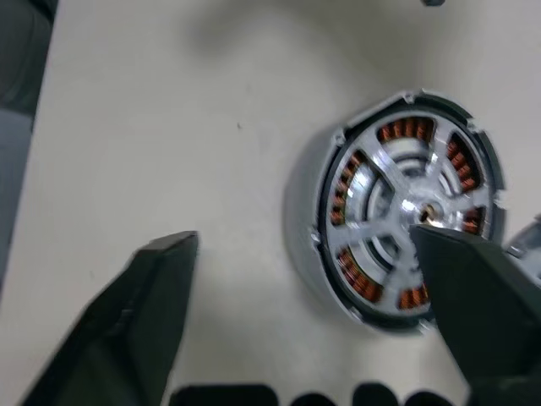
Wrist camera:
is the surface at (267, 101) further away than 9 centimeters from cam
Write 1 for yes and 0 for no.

1

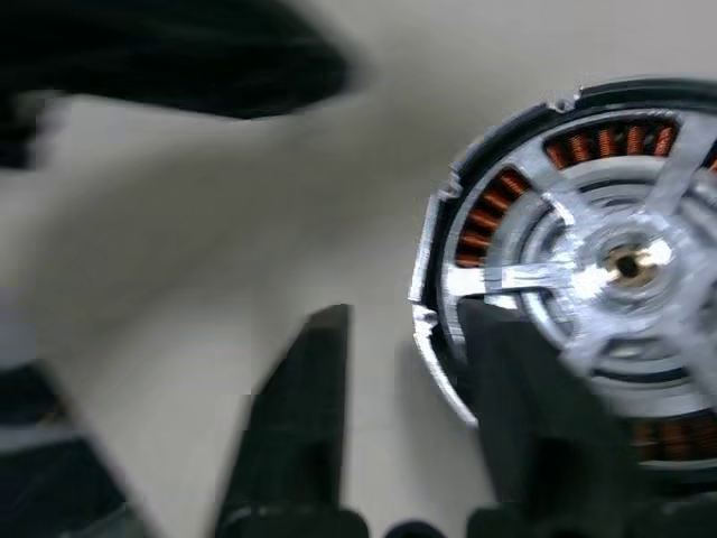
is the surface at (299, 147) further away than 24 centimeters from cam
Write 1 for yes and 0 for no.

0

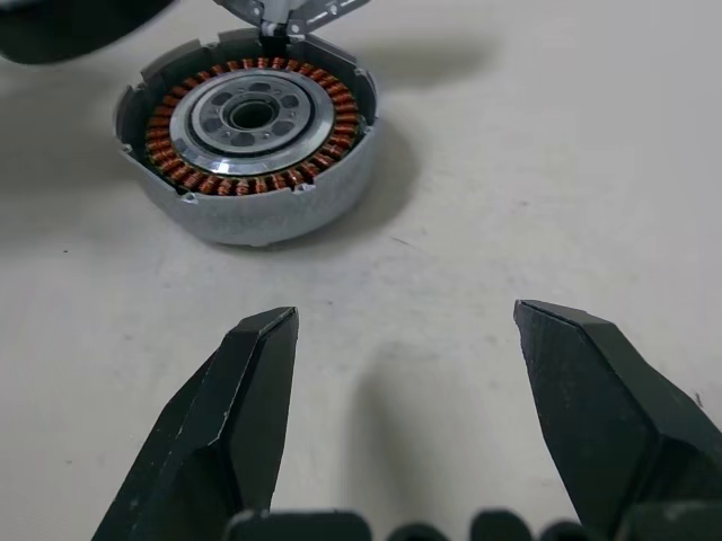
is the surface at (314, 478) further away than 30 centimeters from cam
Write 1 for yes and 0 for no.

0

